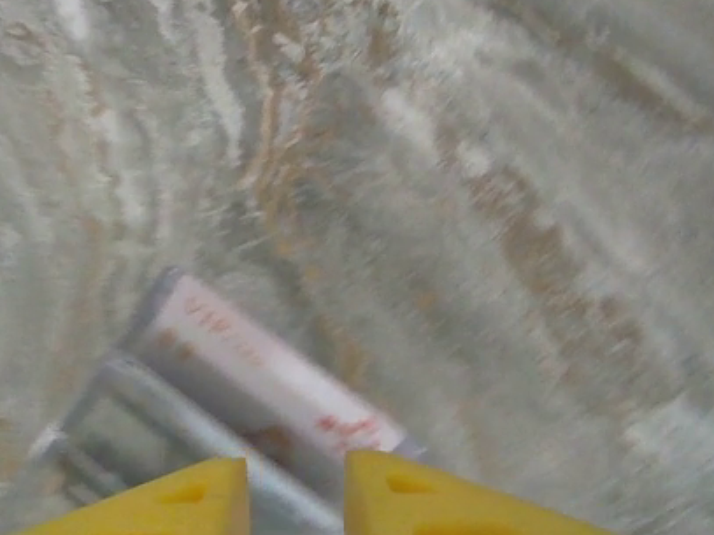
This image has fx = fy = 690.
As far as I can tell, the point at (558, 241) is 0.301 m from the camera.
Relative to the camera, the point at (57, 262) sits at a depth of 0.270 m.
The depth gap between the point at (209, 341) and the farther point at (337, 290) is 0.062 m.
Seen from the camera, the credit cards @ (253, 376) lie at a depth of 0.227 m.
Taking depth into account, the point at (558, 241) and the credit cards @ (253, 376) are 0.149 m apart.
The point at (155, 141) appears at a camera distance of 0.281 m.
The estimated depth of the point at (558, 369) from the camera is 0.295 m.
